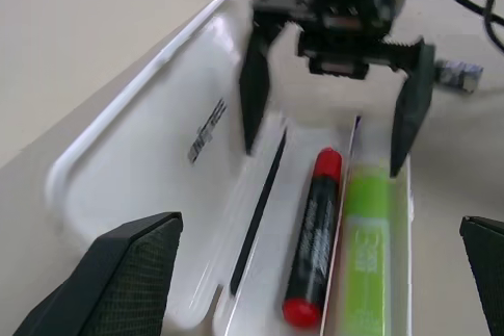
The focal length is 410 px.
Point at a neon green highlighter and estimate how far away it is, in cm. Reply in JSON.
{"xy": [366, 264], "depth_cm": 21.0}
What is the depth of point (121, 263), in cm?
6.9
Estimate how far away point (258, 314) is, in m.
0.203
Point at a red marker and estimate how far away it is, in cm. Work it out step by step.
Location: (314, 237)
Opposite edges: (299, 235), (335, 242)
Apparent size = √((335 − 299)² + (242 − 235)²) = 37 px
Actual size ≈ 2.0 cm
Distance = focal length × actual size / apparent size = 410 × 2.0 / 37 = 22.2 cm
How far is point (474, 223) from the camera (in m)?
0.098
